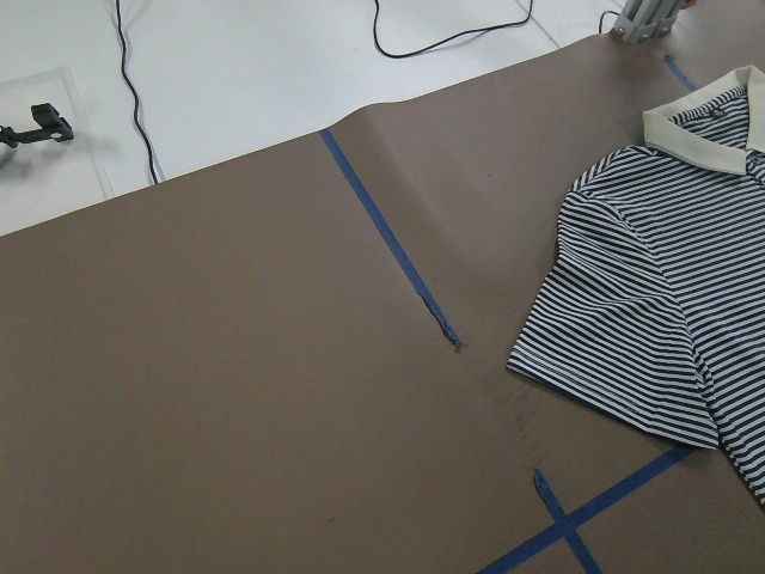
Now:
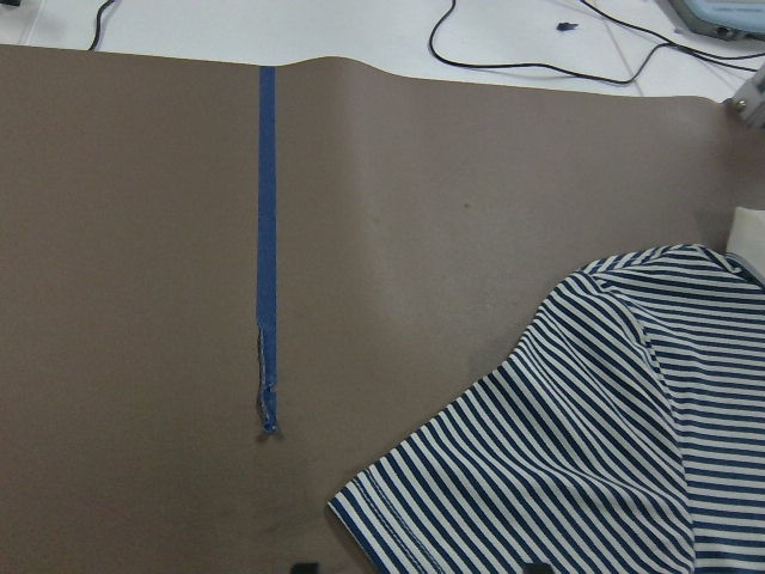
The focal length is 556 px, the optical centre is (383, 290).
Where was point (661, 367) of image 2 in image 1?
[635, 228]
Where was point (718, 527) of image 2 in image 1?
[691, 299]
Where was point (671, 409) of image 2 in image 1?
[648, 249]
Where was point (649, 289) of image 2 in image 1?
[612, 185]
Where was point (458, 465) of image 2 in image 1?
[558, 322]
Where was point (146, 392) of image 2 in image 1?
[388, 352]
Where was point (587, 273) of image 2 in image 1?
[576, 190]
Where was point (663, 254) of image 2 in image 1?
[612, 160]
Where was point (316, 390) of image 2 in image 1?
[468, 315]
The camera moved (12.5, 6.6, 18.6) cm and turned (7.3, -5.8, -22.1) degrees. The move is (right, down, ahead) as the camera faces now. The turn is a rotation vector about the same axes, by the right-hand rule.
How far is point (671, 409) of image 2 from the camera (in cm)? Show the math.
In image 1: (648, 249)
Lens distortion: small
Without the rotation = (648, 249) rotated by (-7.3, 5.8, 22.1) degrees = (705, 439)
Parallax in x = 705 − 671 = 34 px
Pixels from centre = 705 − 383 = 322 px
Depth = (focal length × move right − pixels from centre × move ahead) / parallax = (556 × 12.5 − 322 × 18.6) / 34 = (6950 − 5989.2) / 34 = 960.8 / 34 = 28.3 cm
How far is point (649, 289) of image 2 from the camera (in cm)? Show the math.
In image 1: (612, 185)
Lens distortion: small
Without the rotation = (612, 185) rotated by (-7.3, 5.8, 22.1) degrees = (689, 360)
Parallax in y = 360 − 289 = 71 px
Pixels from centre = 360 − 290 = 70 px
Depth = (focal length × move down − pixels from centre × move ahead) / parallax = (556 × 6.6 − 70 × 18.6) / 71 = (3669.6 − 1302) / 71 = 2367.6 / 71 = 33.3 cm
